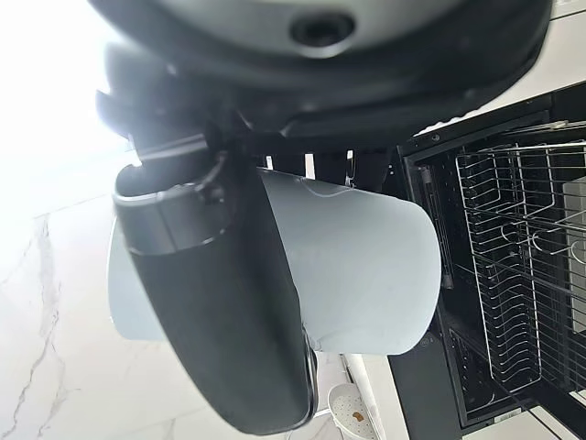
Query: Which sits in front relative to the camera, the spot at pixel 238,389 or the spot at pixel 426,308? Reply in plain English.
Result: The spot at pixel 238,389, it seems.
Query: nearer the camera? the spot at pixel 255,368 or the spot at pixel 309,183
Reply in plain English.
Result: The spot at pixel 255,368 is in front.
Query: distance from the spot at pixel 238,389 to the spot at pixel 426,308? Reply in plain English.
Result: ~7.3 centimeters
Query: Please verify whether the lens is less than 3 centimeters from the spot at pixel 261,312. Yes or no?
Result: No
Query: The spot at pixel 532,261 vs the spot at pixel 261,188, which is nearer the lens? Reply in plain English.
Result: The spot at pixel 261,188 is closest.
